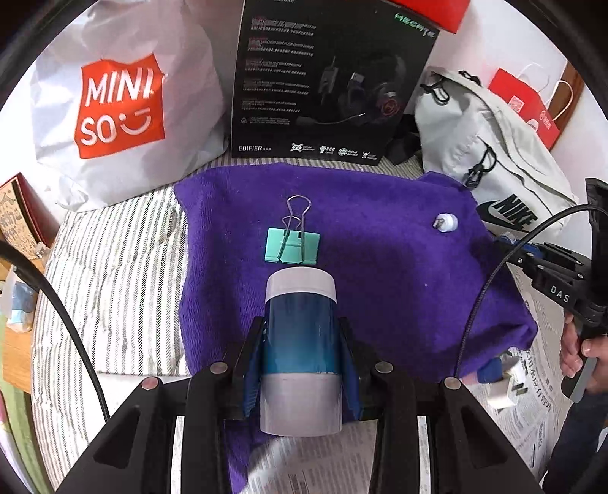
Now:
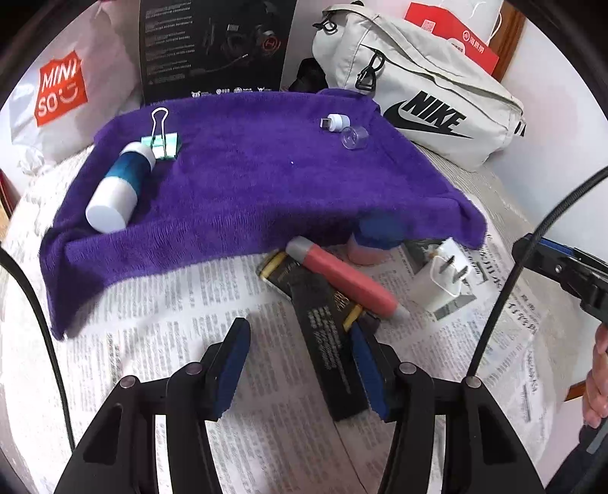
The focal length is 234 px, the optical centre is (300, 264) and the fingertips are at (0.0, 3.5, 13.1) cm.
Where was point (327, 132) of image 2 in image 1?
[438, 232]
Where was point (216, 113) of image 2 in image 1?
[338, 194]
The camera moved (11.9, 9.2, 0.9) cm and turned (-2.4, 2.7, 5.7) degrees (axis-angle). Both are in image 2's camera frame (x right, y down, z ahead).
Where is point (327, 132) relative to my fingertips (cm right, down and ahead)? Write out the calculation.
Match in image 1: (438, 232)
Lens distortion: too large to triangulate
Estimated depth ~ 24.5 cm
Right of the camera ~ 3.3 cm
Down from the camera ~ -15.7 cm
Offset = (right, down, depth) - fingertips = (3.3, -15.7, 24.5) - (0.0, 3.5, 13.1) = (3.3, -19.2, 11.4) cm
Between the fingers? no
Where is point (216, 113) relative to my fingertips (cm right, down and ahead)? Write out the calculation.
Match in image 1: (338, 194)
Lens distortion: too large to triangulate
Estimated depth ~ 21.8 cm
Right of the camera ~ -9.7 cm
Down from the camera ~ -17.6 cm
Offset = (right, down, depth) - fingertips = (-9.7, -17.6, 21.8) - (0.0, 3.5, 13.1) = (-9.7, -21.1, 8.7) cm
Between the fingers? no
